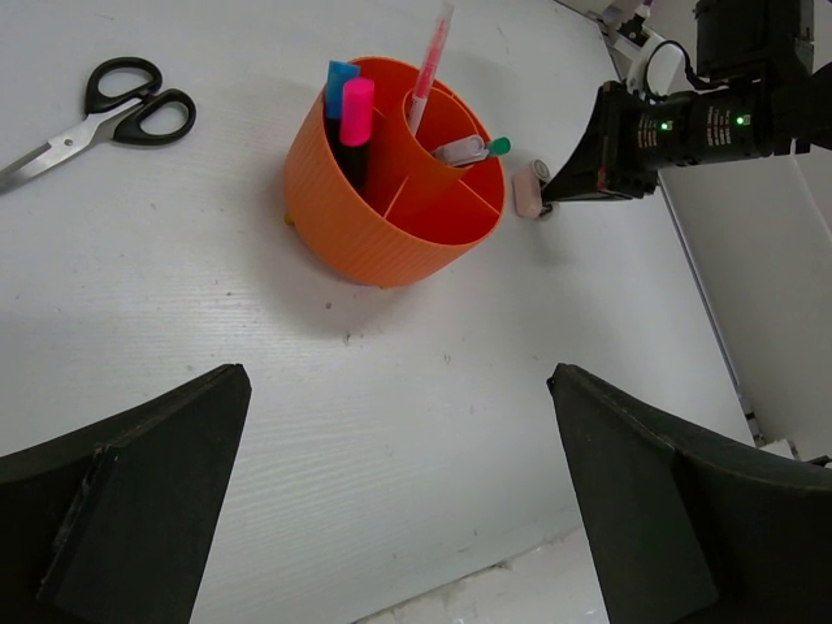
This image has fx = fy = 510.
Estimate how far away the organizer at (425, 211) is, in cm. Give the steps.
True size ≈ 14.3 cm
Edges: (315, 253), (464, 104)
Size in the image = √((464 − 315)² + (253 − 104)²) = 211 px
Distance = focal length × true size / size in the image = 510 × 14.3 / 211 = 34.6 cm
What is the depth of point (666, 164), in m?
0.43
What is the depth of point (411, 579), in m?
0.34
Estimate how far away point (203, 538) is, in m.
0.12
